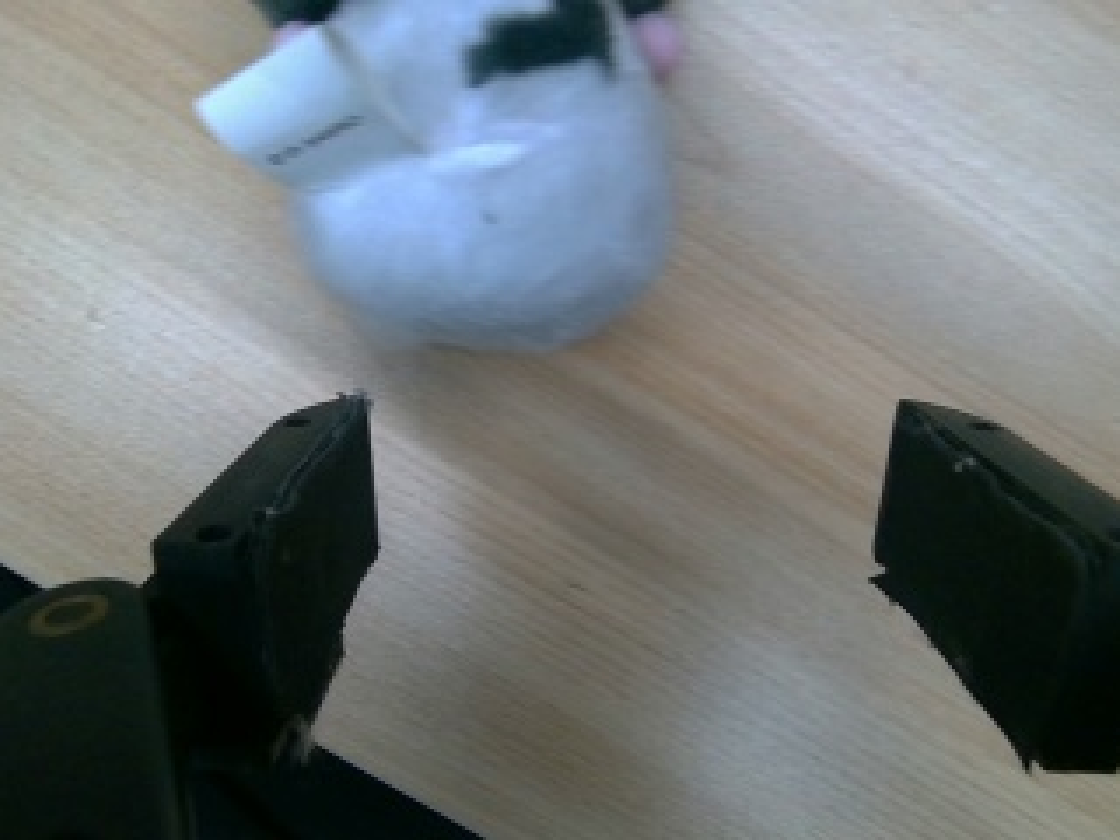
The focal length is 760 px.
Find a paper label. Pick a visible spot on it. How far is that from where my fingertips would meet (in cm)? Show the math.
Where the fingertips would meet: at (625, 464), depth ≈ 11.2 cm
Paper label: at (309, 113), depth ≈ 7.8 cm
Forward = object depth - fingertip depth = 7.8 - 11.2 = -3.4 cm
Right of the fingertips ≈ -3.5 cm
Down from the fingertips ≈ -3.8 cm
Total distance = √(forward² + right² + down²) = √((-3.4)² + (-3.5)² + (-3.8)²) = 6.2 cm
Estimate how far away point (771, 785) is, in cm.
14.8
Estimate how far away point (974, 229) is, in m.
0.14
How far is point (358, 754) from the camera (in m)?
0.15
